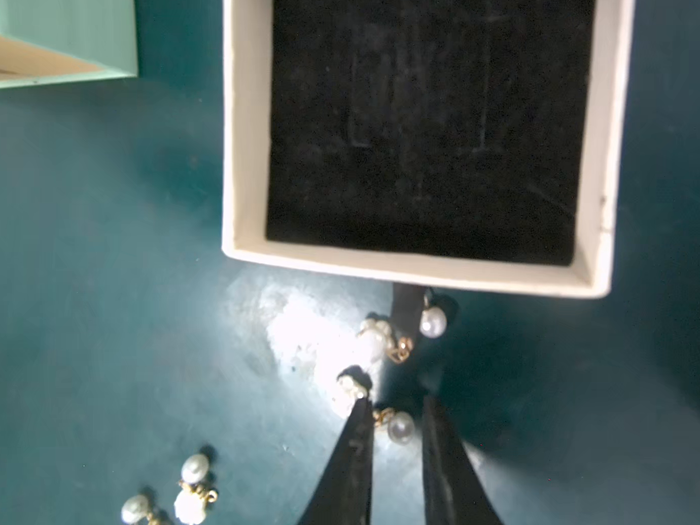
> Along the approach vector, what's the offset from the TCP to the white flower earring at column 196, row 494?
approximately 0.7 cm
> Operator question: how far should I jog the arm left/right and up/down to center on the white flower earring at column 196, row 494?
left 6.8 cm, then down 4.7 cm
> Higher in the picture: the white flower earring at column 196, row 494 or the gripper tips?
the gripper tips
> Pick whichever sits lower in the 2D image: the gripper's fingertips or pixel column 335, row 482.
pixel column 335, row 482
